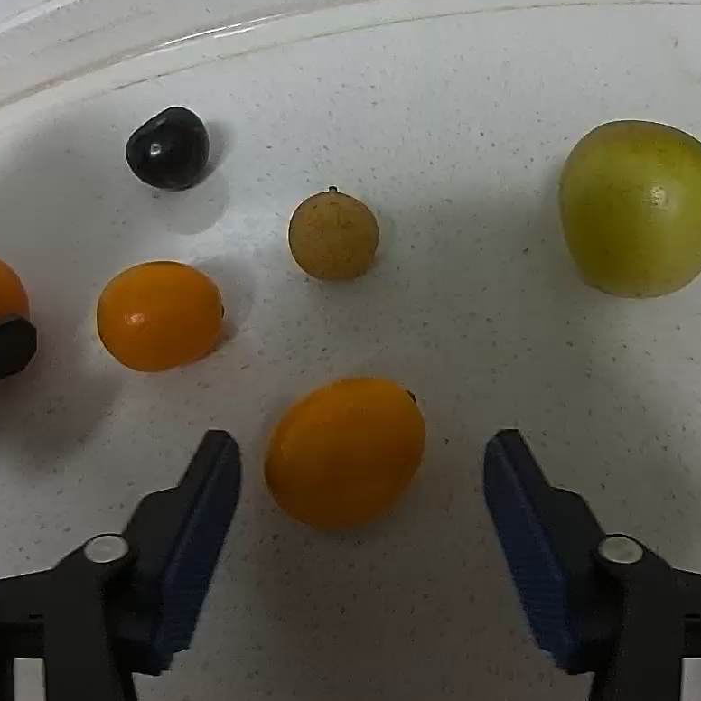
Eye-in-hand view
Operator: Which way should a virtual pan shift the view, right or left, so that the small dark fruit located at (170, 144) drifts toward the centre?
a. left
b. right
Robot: a. left
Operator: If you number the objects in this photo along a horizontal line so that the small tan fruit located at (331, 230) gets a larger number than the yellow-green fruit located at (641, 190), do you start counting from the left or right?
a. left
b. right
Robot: b. right
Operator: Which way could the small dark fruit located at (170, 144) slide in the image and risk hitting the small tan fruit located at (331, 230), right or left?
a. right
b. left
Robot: a. right
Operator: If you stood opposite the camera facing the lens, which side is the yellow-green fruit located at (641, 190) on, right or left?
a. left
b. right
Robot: a. left
